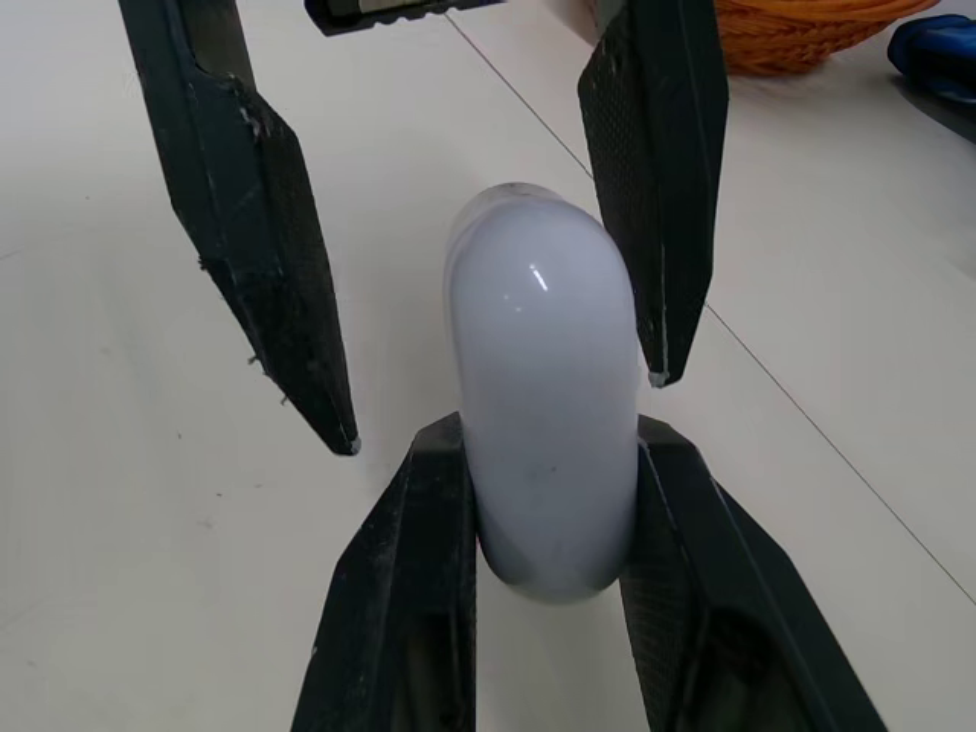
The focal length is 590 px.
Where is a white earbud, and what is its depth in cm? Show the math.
Location: (537, 285)
Edge pixels: (462, 402), (637, 380)
Apparent size = sqrt((637 - 462)^2 + (402 - 380)^2) = 176 px
True size ≈ 2.1 cm
Distance = focal length * true size / apparent size = 590 * 2.1 / 176 = 7.0 cm
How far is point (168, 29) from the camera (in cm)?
7.2
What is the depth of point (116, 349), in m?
0.212
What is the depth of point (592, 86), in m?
0.100
